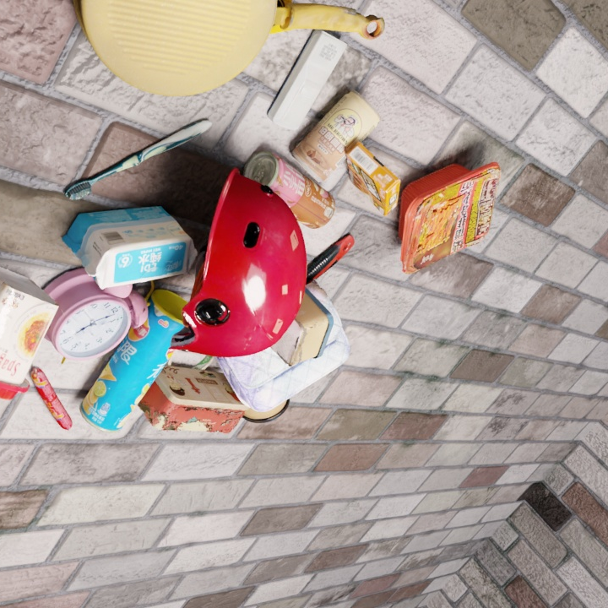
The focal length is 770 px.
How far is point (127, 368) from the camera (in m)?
1.044
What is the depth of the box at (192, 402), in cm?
117.1
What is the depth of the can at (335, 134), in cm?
101.5
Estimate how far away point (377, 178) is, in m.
1.041
